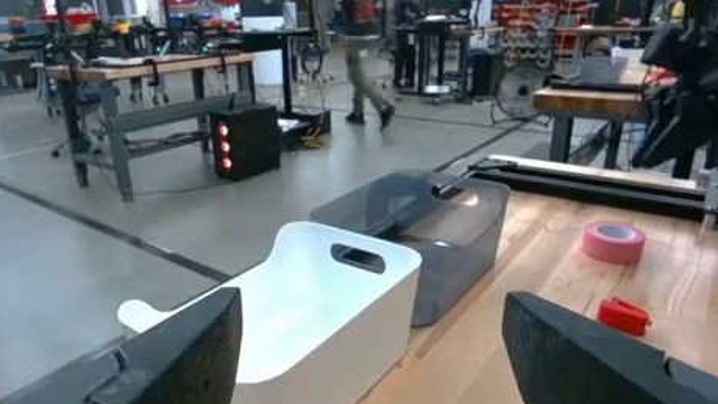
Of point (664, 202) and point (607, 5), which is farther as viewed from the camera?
point (607, 5)

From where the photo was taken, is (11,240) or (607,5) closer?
(11,240)

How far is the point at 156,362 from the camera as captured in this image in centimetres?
6.9

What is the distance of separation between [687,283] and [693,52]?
0.23m

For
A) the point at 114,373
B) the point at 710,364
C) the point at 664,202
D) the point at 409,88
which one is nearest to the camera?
the point at 114,373

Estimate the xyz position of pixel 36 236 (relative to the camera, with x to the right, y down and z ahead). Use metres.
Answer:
(-1.854, 0.197, 2.798)

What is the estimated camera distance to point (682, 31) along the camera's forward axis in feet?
1.69

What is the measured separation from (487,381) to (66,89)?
12.439 ft

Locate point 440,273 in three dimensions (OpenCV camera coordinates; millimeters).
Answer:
(69, 62, 431)

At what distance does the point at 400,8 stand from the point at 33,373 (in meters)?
4.75

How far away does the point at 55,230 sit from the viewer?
9.496 feet

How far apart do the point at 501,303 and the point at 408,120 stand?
5.01 meters

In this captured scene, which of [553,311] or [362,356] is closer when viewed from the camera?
[553,311]

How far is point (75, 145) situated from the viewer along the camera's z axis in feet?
11.51

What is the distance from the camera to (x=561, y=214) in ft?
2.25

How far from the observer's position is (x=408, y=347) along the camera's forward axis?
0.41m

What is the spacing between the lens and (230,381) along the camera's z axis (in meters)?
0.09

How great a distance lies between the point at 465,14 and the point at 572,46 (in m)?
1.16

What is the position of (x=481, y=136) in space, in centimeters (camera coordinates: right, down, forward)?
(111.9, -59.5, 474.8)

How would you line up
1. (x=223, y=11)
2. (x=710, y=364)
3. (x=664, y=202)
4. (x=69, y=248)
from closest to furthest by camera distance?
(x=710, y=364) → (x=664, y=202) → (x=69, y=248) → (x=223, y=11)

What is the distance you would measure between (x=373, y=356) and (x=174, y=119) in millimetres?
3359

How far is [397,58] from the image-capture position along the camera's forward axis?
5.80 m

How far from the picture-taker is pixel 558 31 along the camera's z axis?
4.81 m
